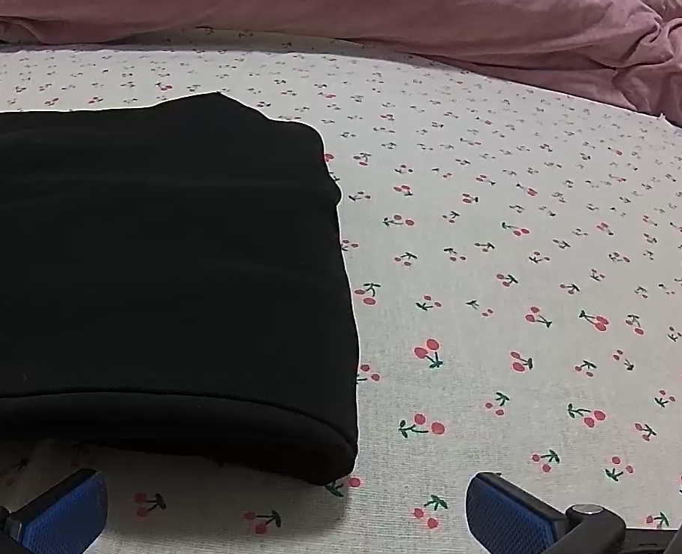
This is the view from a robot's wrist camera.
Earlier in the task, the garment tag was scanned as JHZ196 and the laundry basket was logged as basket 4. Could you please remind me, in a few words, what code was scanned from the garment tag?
It was JHZ196.
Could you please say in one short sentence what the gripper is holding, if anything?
The gripper is not holding anything.
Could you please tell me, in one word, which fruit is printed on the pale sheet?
Cherries
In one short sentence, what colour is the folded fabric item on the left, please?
The folded fabric item is black.
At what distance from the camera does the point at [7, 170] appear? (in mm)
255 mm
